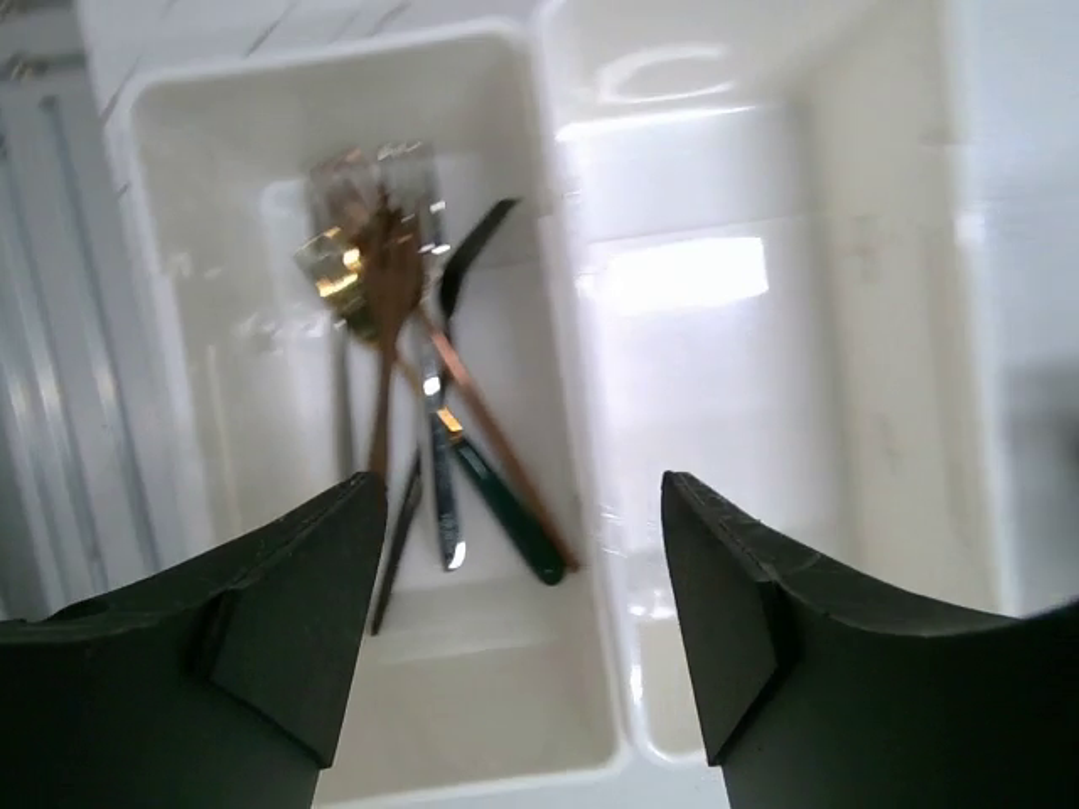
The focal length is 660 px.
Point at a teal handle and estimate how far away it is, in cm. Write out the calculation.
Pixel: (518, 523)
Endpoints: (455, 436), (560, 581)
Apparent span = √((560 − 455)² + (581 − 436)²) = 179 px
Actual span ≈ 8.5 cm
Distance = focal length × actual span ÷ apparent span = 660 × 8.5 ÷ 179 = 31.3 cm
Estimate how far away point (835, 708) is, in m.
0.061
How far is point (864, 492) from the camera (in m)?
0.308
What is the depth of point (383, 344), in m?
0.297
